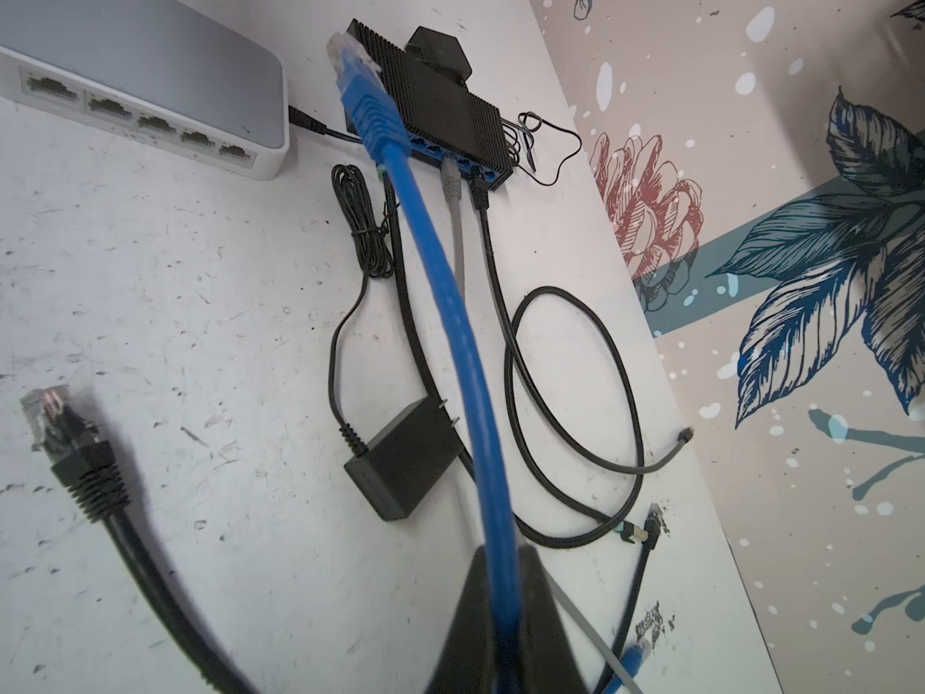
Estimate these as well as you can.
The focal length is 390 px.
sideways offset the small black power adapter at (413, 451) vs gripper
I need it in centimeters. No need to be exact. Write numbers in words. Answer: Left four centimetres
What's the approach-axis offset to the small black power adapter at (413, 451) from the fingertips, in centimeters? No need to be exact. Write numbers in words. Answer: Nine centimetres
